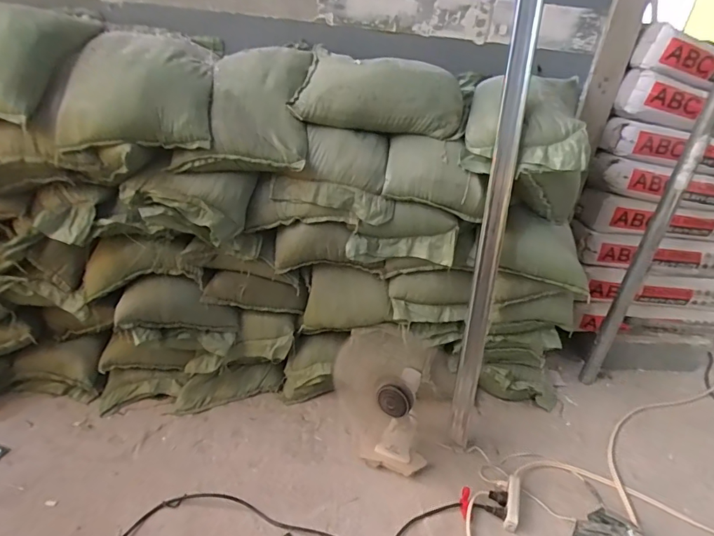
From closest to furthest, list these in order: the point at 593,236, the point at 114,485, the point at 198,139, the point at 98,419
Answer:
the point at 198,139, the point at 114,485, the point at 98,419, the point at 593,236

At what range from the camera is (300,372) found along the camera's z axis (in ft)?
3.812

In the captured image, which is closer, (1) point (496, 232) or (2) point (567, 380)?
(1) point (496, 232)

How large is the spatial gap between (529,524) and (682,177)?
85.9cm

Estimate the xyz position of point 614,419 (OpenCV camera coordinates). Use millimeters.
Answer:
(710, 416, 1230)

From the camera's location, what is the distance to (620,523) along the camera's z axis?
0.905 metres

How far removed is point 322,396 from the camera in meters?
1.196

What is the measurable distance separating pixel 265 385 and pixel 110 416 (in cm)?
38.3

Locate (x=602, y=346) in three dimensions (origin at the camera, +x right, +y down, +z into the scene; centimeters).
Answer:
(70.6, 22.5, 128.2)

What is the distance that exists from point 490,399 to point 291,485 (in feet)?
1.959

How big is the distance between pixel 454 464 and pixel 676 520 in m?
0.502

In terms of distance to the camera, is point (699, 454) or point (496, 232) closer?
point (496, 232)

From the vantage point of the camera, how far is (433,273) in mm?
1105

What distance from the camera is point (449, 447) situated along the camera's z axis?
42.98 inches

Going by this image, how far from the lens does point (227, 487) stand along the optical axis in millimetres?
961

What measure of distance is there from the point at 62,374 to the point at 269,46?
0.959 meters

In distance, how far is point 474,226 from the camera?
107.0 cm

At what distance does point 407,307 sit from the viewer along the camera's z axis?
1.102m

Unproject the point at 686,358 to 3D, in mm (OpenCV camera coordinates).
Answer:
(1032, 285, 1399)

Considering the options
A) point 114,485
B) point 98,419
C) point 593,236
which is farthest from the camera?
point 593,236

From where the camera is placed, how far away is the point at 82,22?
0.982 meters

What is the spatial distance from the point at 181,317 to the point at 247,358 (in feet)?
0.706

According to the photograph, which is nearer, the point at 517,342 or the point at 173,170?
the point at 173,170
